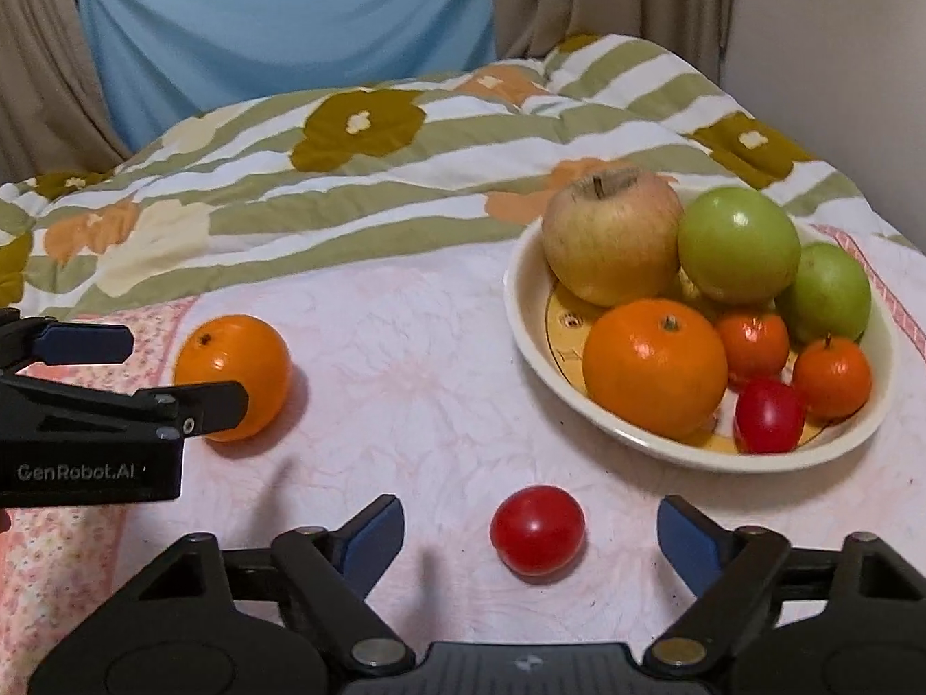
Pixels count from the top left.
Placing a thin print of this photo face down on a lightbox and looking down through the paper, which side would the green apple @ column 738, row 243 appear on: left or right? Left.
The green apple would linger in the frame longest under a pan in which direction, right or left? Right.
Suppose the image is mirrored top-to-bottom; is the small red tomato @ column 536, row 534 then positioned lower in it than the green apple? No.
